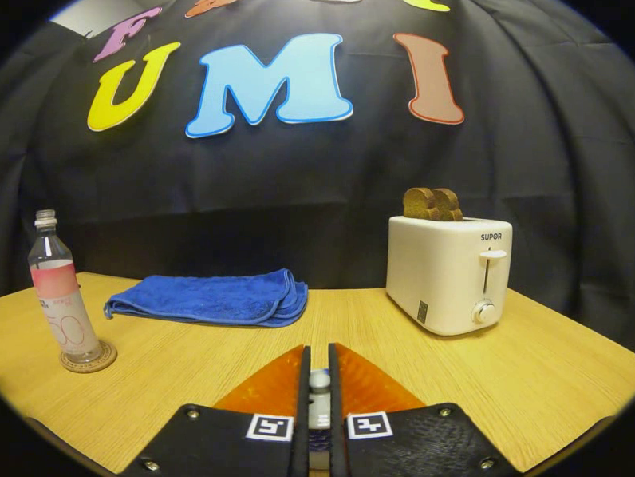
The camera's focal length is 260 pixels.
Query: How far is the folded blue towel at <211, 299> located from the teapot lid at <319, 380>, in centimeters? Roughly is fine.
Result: They're about 35 cm apart.
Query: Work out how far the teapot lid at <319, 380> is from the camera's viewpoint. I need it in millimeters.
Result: Roughly 99 mm from the viewpoint.
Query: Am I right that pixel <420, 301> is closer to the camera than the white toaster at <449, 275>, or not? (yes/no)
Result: No
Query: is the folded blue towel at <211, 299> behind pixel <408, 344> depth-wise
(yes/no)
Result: Yes
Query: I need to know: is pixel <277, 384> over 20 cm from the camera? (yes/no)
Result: No
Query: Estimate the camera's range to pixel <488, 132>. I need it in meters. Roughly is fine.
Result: Roughly 0.46 m from the viewpoint.
